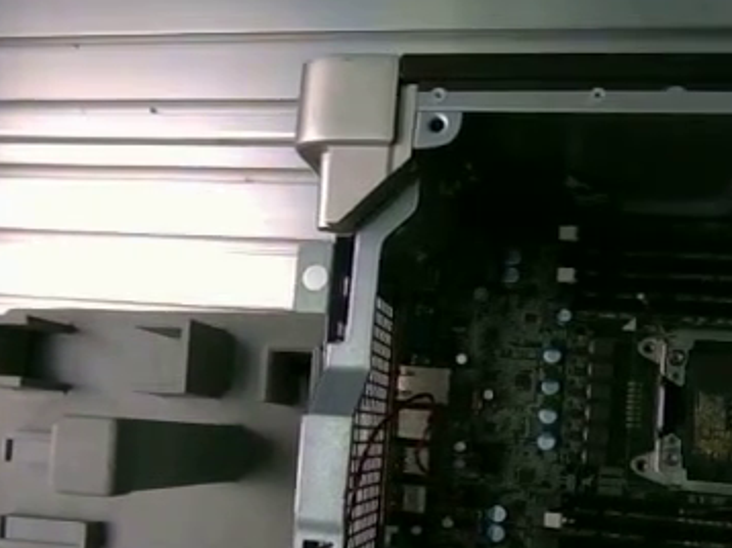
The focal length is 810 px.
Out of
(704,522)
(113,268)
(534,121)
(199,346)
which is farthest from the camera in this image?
(113,268)

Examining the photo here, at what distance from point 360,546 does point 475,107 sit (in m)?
0.175

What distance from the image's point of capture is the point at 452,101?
0.843 feet

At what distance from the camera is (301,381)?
0.385 metres

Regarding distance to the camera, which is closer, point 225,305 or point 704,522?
point 704,522

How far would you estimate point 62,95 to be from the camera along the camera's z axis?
48.4 centimetres

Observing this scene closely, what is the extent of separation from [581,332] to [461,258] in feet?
0.215

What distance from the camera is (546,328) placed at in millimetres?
371

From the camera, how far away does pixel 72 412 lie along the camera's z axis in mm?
435

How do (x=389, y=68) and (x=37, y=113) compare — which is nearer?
(x=389, y=68)

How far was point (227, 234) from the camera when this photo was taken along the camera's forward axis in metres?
0.439

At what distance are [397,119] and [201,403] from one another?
21.5 cm

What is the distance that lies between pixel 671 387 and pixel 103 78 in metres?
0.349

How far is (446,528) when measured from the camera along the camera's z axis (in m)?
0.360

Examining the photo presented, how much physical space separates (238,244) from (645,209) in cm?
20.6

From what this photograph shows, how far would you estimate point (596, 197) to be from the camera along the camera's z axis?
35.8cm

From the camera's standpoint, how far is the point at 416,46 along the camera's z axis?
0.434 m

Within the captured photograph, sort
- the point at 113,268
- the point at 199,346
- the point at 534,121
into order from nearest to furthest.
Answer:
the point at 534,121
the point at 199,346
the point at 113,268

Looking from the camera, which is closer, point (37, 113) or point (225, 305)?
point (225, 305)

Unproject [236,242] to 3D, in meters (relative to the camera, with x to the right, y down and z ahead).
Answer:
(-0.068, -0.016, 0.437)

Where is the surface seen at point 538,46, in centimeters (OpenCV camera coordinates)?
(8.7, -11.3, 41.8)

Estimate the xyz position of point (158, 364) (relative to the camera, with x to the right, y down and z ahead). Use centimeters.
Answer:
(-10.6, 4.7, 41.9)

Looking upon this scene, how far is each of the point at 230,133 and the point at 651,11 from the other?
224mm
